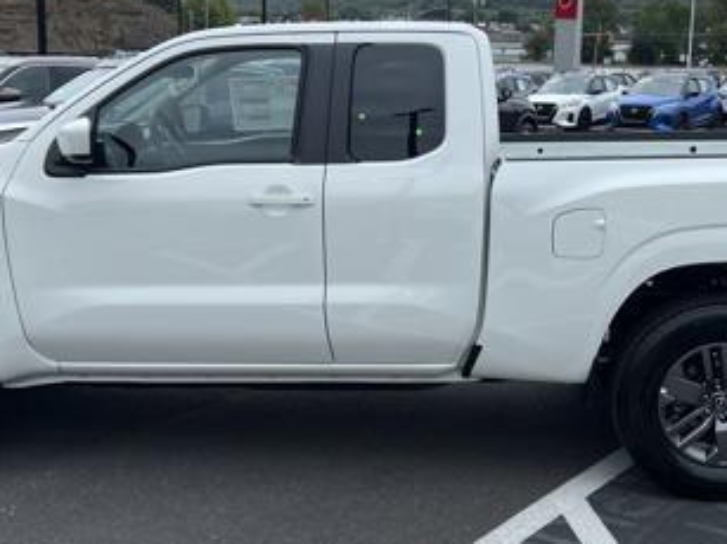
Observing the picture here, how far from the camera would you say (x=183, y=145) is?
4.53 m

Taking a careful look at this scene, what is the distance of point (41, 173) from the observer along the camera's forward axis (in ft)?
14.7

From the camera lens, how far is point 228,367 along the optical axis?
4599 mm

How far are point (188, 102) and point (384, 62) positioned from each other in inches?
32.8

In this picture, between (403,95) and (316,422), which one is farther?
(316,422)

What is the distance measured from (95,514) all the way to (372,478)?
1.17m

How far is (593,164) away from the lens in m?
4.40

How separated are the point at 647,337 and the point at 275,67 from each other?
1881 mm

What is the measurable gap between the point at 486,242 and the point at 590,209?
0.43 metres

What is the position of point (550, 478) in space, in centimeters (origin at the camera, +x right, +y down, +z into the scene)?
(81, 90, 482)

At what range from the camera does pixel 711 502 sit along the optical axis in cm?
456

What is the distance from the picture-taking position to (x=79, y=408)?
573 centimetres

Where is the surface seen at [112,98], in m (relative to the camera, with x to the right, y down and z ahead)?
(-1.02, -0.71, 4.50)

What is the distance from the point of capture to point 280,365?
180 inches

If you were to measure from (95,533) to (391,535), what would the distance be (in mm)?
1120

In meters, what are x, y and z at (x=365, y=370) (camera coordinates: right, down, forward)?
(0.01, 0.41, 4.61)

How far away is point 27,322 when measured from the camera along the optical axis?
4.57 meters

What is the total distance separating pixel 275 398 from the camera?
5873 millimetres

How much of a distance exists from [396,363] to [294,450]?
836 mm

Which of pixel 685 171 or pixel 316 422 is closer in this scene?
pixel 685 171
